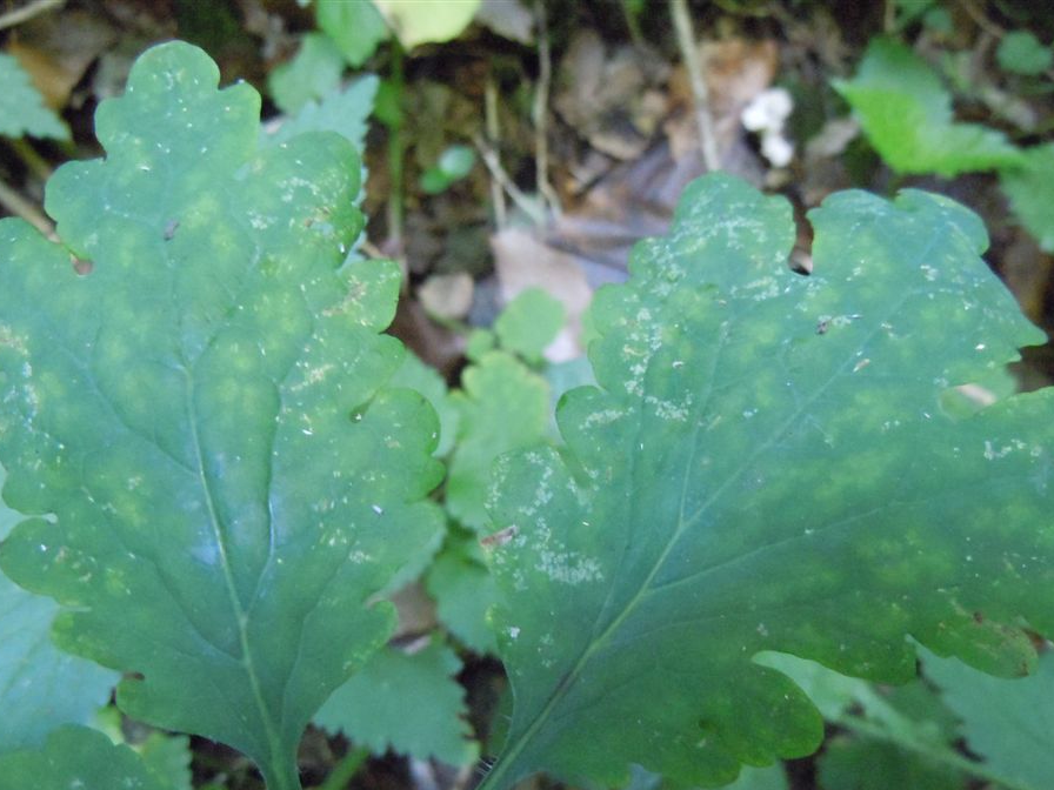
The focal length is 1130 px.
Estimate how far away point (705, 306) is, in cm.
11.3
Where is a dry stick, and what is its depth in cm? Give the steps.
Position in the image: (495, 142)
Opposite edges: (489, 77), (499, 231)
Size in pixels = √((499 - 489)² + (231 - 77)²) = 154 px
True size ≈ 2.7 cm
Distance = focal length · true size / size in pixels = 1130 · 2.7 / 154 = 19.8 cm
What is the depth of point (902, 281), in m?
0.112
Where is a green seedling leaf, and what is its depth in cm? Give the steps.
Position in the image: (916, 116)
Opposite edges: (859, 68), (993, 167)
Size in pixels = √((993 - 859)² + (167 - 68)²) = 167 px
True size ≈ 2.9 cm
Distance = focal length · true size / size in pixels = 1130 · 2.9 / 167 = 19.6 cm
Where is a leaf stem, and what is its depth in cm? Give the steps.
Position in the image: (395, 156)
Opposite edges: (398, 41), (402, 269)
Size in pixels = √((402 - 398)² + (269 - 41)²) = 228 px
True size ≈ 3.8 cm
Distance = focal length · true size / size in pixels = 1130 · 3.8 / 228 = 18.8 cm
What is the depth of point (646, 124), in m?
0.206
